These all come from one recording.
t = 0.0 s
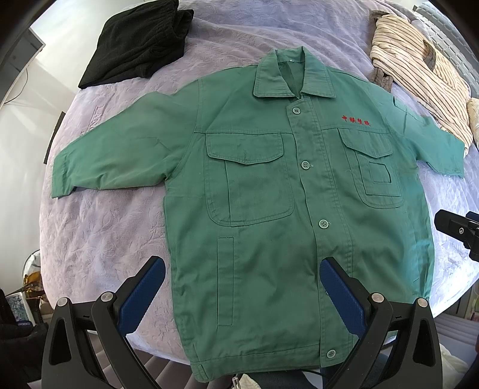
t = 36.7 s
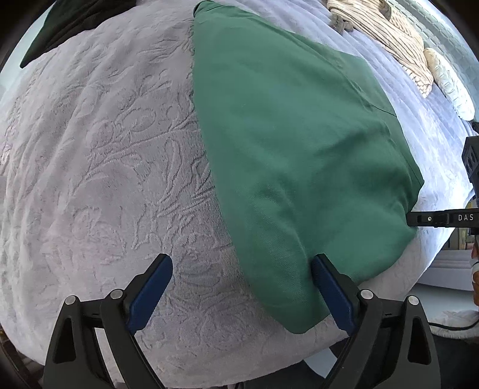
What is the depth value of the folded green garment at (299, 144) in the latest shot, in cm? 11.6
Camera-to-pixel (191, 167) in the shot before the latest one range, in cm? 27.2
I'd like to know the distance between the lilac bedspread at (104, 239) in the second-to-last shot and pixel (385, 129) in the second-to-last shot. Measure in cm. 57.0
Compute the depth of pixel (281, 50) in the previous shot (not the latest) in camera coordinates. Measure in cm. 29.3
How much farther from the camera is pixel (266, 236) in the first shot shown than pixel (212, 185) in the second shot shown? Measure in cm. 10.0
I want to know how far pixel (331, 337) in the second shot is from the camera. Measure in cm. 13.1
